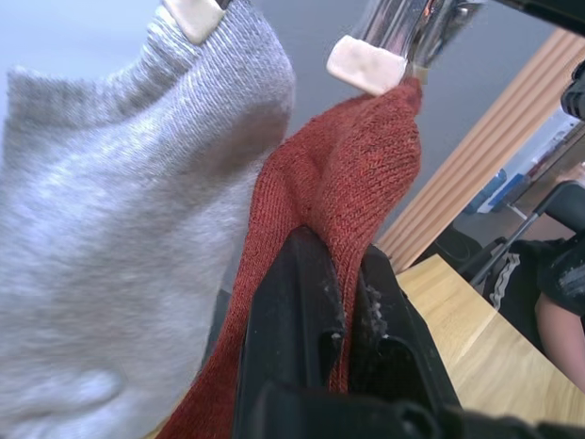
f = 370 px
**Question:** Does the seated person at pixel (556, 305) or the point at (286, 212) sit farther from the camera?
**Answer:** Farther: the seated person at pixel (556, 305)

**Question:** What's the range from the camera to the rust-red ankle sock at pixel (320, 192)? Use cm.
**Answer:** Close to 8.1 centimetres.

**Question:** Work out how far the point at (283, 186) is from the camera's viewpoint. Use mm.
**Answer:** Maybe 104 millimetres.

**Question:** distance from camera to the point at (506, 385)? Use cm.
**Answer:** It's roughly 34.8 centimetres from the lens.

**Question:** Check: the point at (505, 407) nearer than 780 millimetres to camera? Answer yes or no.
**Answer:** Yes.

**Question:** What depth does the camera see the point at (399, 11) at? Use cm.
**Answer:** Depth: 9.8 centimetres.

